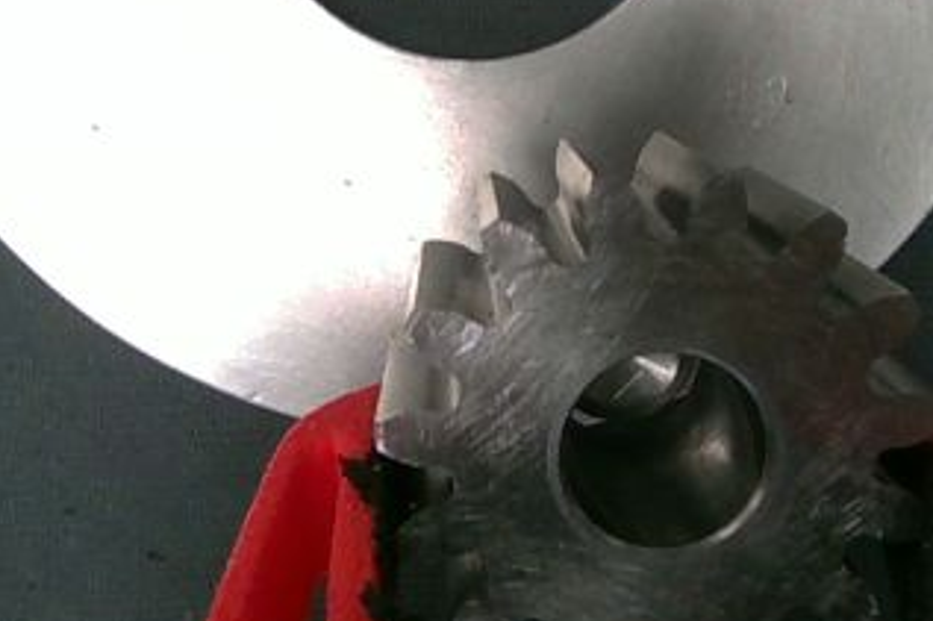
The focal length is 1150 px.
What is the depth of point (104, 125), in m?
0.125
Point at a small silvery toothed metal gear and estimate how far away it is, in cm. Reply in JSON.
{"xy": [646, 398], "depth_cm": 9.4}
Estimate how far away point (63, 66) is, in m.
0.123
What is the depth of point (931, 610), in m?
0.080
